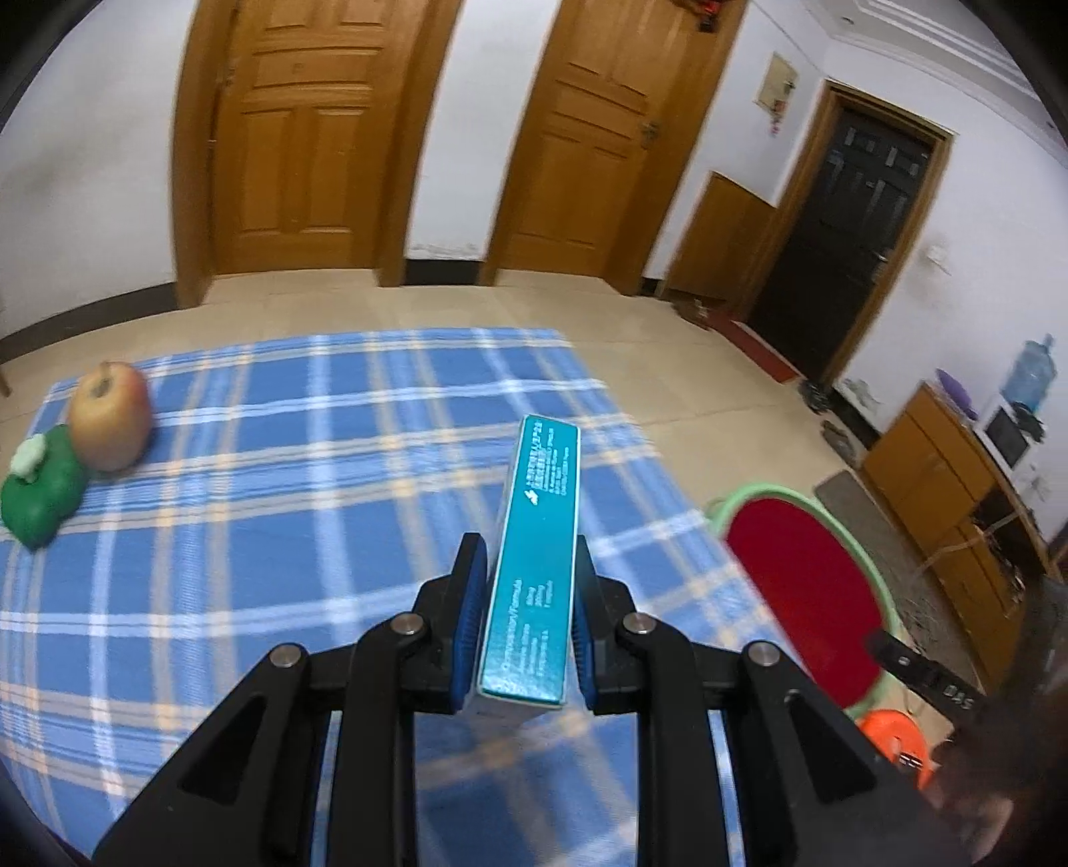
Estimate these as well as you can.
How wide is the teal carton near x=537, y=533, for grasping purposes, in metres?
0.019 m
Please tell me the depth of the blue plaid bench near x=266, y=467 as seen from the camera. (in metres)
0.212 m
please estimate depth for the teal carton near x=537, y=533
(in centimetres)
10.3 cm
